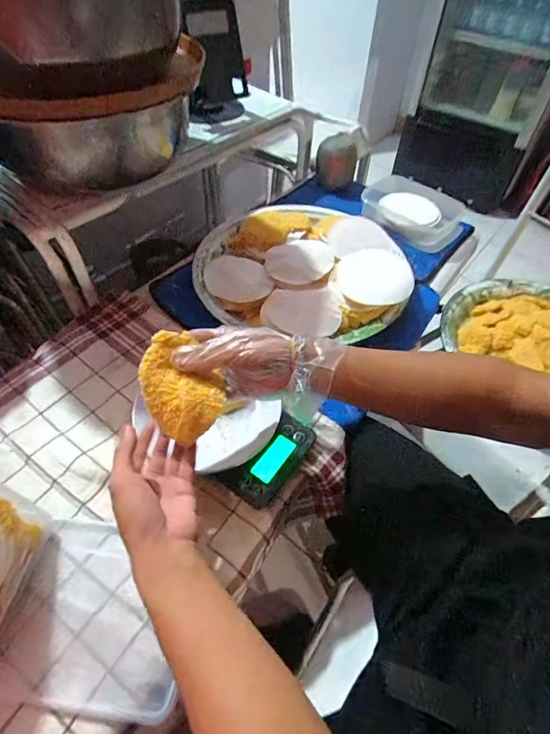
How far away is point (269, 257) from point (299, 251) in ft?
0.181

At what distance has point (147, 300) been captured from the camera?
27.49 inches

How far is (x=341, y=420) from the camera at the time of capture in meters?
0.566

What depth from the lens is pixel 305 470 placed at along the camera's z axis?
528 millimetres

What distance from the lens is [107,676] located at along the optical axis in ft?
1.292

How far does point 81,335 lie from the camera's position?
0.655 meters

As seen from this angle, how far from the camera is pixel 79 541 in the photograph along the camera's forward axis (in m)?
0.467

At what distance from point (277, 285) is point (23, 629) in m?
0.545

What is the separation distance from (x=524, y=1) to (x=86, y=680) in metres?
2.136

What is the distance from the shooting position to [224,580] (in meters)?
0.454

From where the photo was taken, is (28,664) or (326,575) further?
(326,575)

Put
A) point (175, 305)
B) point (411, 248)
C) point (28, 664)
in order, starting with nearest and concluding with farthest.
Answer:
1. point (28, 664)
2. point (175, 305)
3. point (411, 248)

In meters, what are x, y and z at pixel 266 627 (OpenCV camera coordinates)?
(-0.018, 0.544, 0.861)

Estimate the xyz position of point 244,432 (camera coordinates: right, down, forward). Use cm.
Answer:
(-3.9, 8.2, 51.8)

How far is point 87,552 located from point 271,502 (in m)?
0.213

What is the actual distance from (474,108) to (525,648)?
2.030 metres

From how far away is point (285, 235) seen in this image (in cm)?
75.6

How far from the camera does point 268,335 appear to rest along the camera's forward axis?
42.4 cm

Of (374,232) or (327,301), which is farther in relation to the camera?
(374,232)

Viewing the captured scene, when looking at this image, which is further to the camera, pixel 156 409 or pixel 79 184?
pixel 79 184

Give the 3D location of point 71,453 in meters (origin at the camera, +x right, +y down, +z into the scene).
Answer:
(-0.259, 0.110, 0.524)

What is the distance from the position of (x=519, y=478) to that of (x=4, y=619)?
673 millimetres

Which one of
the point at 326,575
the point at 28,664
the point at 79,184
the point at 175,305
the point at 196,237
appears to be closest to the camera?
the point at 28,664
